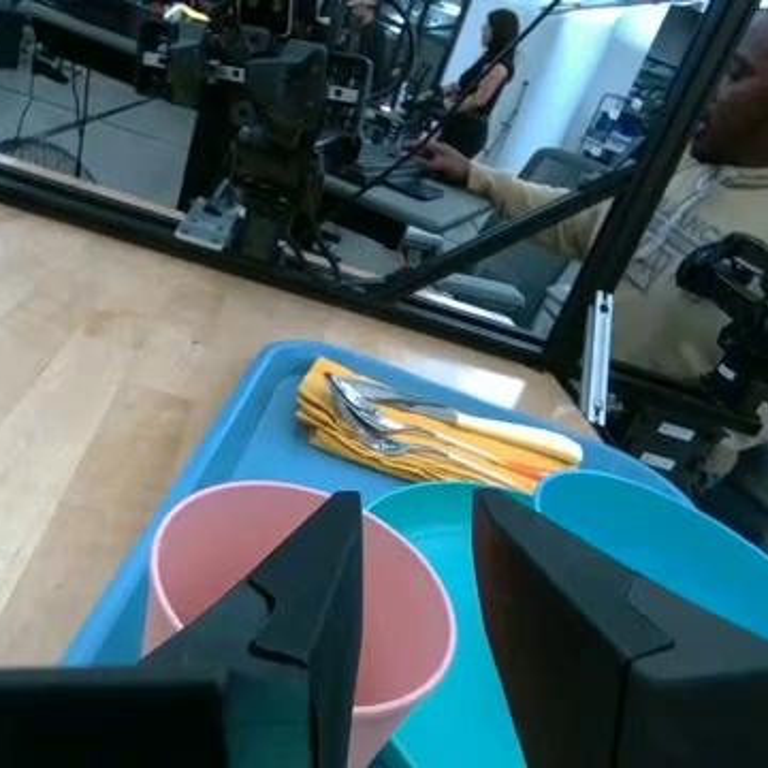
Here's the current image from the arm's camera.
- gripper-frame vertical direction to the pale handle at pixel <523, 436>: Down
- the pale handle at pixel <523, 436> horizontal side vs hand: Right
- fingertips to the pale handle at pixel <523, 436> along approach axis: 37.8 cm
